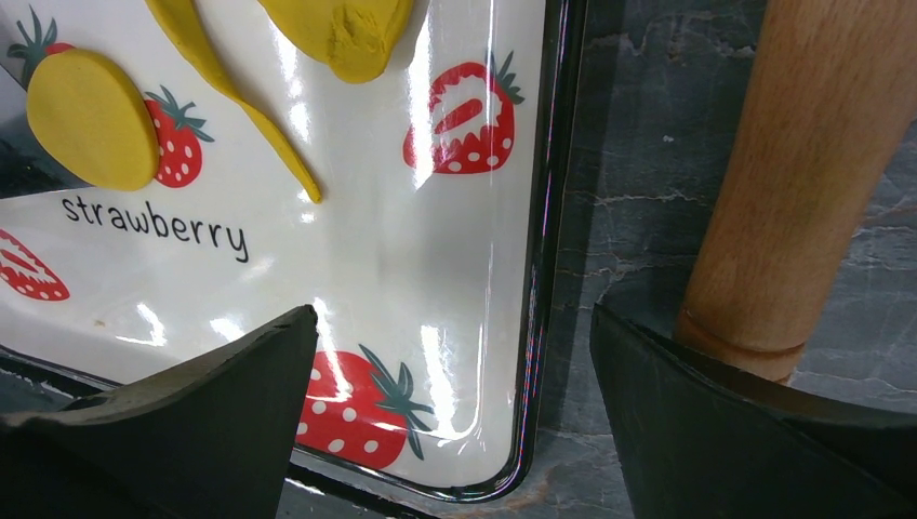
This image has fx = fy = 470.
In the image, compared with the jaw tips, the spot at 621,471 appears lower.
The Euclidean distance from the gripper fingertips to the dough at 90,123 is 16 cm.
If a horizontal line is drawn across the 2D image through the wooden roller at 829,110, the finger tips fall below it.
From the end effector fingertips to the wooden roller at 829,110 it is 10 cm.
